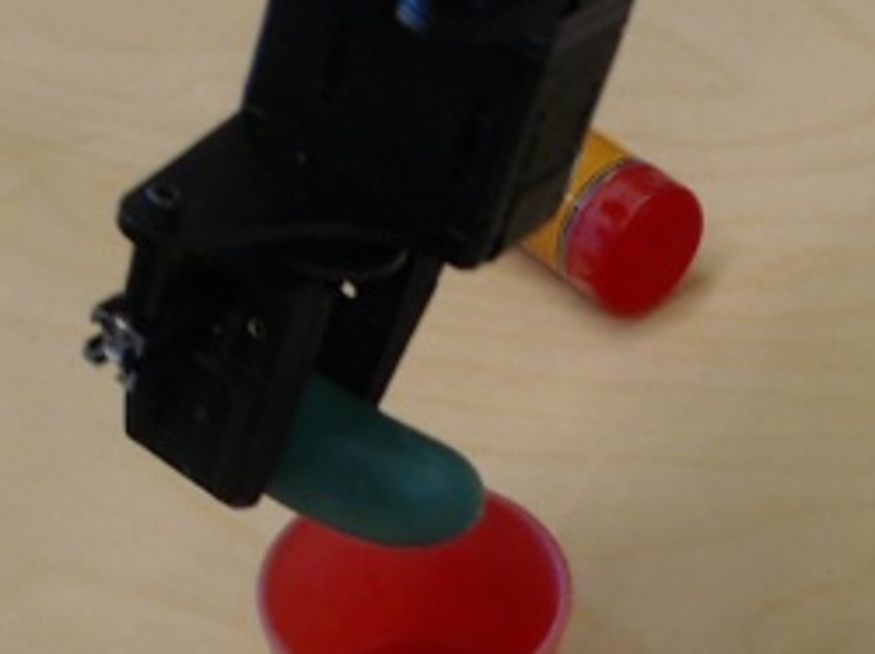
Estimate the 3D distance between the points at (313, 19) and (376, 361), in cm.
7.9
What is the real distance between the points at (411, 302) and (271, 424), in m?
0.04
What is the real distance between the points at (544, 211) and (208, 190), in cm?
5.5
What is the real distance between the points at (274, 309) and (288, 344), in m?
0.01
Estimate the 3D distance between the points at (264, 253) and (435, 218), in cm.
2.8
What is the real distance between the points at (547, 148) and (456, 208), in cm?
1.7
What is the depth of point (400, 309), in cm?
37.1
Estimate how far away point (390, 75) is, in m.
0.31
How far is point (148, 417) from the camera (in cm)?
36.2
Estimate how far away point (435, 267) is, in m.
0.37
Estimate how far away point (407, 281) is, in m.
0.37
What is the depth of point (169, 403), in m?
0.36
